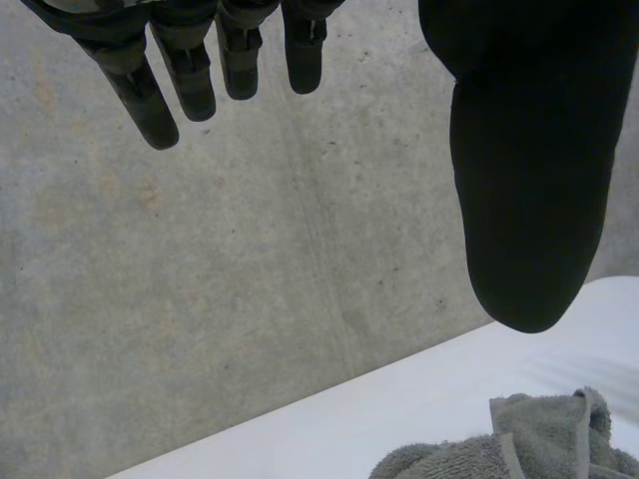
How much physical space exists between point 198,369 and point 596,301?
0.772 m

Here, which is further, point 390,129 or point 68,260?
point 390,129

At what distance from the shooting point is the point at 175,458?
0.617 metres

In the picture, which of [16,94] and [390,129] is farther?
[390,129]

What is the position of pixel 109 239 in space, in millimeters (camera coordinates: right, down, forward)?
(-329, -6, 608)

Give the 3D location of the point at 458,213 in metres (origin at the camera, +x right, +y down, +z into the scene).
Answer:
(0.280, -0.060, 0.791)

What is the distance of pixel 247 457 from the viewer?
58.1 centimetres

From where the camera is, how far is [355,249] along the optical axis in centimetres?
72.5

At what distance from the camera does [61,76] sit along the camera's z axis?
0.581 meters

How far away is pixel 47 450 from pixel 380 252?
0.623 meters

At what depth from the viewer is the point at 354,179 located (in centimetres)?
72.3

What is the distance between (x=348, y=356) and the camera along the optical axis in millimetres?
723

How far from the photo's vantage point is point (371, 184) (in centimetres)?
73.3

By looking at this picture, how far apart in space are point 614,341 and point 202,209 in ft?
2.298

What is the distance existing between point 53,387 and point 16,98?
1.422 ft

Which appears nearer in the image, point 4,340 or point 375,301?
point 4,340

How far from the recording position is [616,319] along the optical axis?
68.9 cm

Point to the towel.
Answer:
[530,444]
